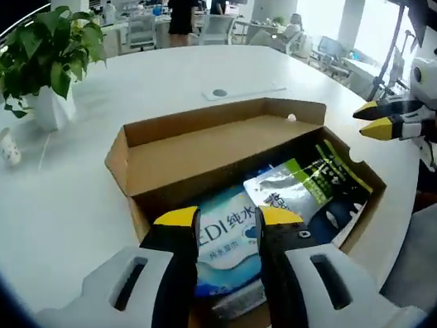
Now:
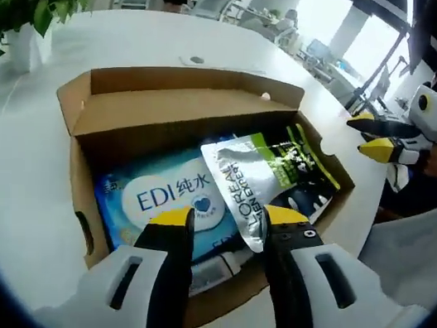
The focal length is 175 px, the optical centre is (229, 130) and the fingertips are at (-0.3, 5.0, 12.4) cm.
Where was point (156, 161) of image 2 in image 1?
[206, 201]
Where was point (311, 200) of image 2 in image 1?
[347, 209]
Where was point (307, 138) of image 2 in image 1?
[336, 151]
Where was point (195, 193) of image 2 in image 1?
[244, 224]
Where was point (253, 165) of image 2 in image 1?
[291, 189]
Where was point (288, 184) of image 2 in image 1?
[324, 200]
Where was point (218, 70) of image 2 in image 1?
[241, 102]
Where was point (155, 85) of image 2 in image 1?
[187, 128]
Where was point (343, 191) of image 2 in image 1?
[376, 193]
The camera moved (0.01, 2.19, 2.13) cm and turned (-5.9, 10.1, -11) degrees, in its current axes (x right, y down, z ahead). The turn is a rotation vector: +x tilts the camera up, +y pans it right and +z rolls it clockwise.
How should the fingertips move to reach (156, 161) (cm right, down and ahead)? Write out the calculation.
Same point in image 1: (206, 201)
Lens distortion: too large to triangulate
Estimated depth ≈ 16.7 cm
Right of the camera ≈ -7.5 cm
Down from the camera ≈ 3.1 cm
From the fingertips = (right, down, depth) - fingertips = (-7.5, 3.1, 16.7) - (-0.3, 5.0, 12.4) = (-7.2, -1.9, 4.3) cm
If I closed now, would that point be between the fingertips? no
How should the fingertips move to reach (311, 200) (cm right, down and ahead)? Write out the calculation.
Same point in image 1: (347, 209)
Lens distortion: too large to triangulate
Estimated depth ≈ 17.5 cm
Right of the camera ≈ 9.4 cm
Down from the camera ≈ 8.0 cm
From the fingertips = (right, down, depth) - fingertips = (9.4, 8.0, 17.5) - (-0.3, 5.0, 12.4) = (9.7, 3.0, 5.1) cm
If I closed now, would that point be between the fingertips? no
